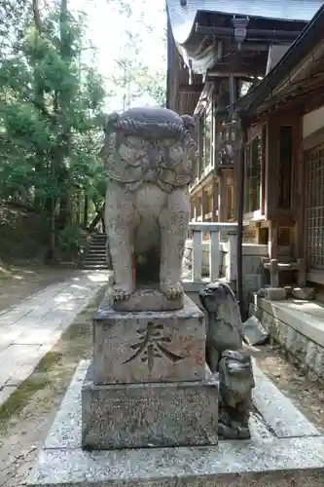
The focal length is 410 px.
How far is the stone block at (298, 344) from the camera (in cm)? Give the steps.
Edges: (289, 327), (304, 358)
Actual size ≈ 38.5 cm
Size in pixels = √((304 - 289)² + (358 - 327)²) = 34 px
Depth = focal length × actual size / size in pixels = 410 × 38.5 / 34 = 464.3 cm
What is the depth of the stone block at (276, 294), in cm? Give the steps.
Edges: (264, 293), (286, 293)
Actual size ≈ 32.0 cm
Size in pixels = 286 - 264 = 22 px
Depth = focal length × actual size / size in pixels = 410 × 32.0 / 22 = 596.4 cm
